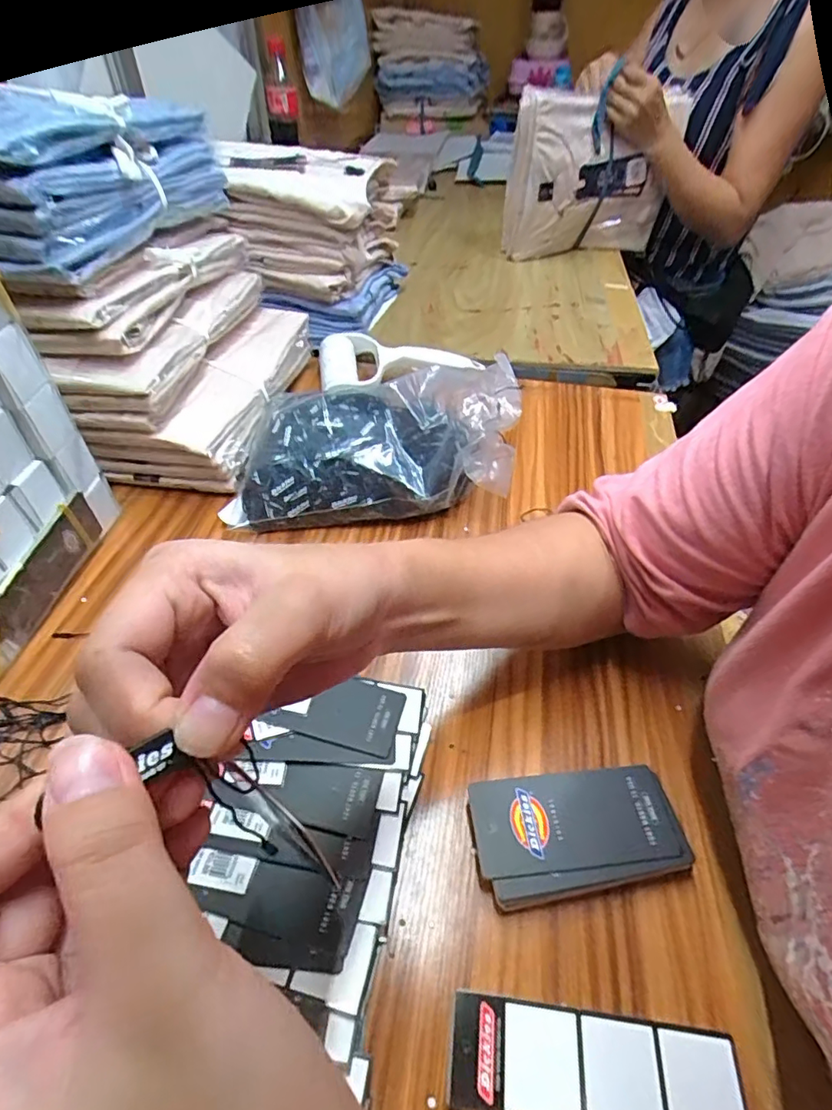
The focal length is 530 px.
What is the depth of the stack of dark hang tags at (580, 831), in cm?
30.0
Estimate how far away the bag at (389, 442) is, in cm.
48.8
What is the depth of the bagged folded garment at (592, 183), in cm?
84.8
